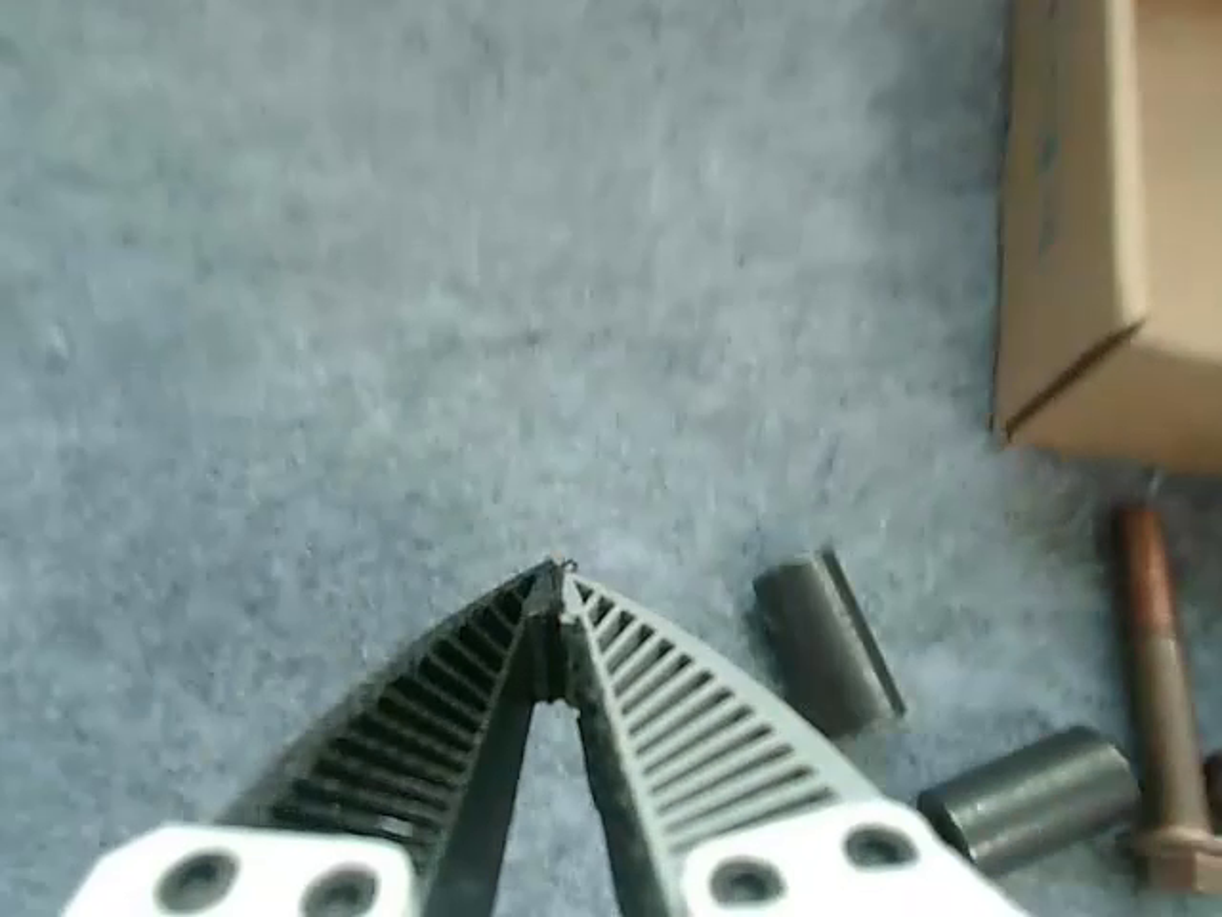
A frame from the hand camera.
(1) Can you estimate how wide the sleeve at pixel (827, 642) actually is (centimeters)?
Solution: 1.8 cm
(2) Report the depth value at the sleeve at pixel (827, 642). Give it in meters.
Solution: 0.160 m
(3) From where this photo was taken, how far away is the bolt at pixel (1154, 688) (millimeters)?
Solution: 163 mm
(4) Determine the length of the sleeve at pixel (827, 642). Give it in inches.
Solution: 1.3 in
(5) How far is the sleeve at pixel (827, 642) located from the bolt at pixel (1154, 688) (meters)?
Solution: 0.063 m
